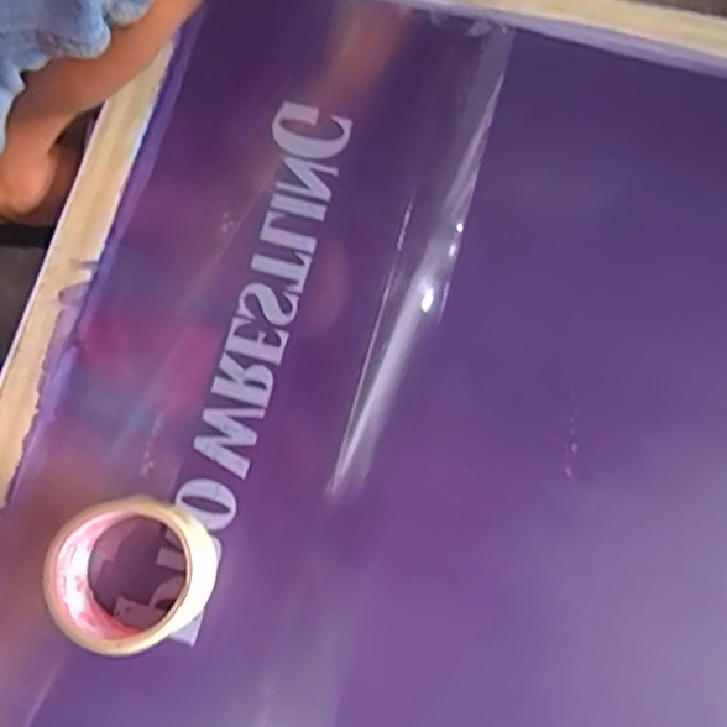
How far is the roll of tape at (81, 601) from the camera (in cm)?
44.5
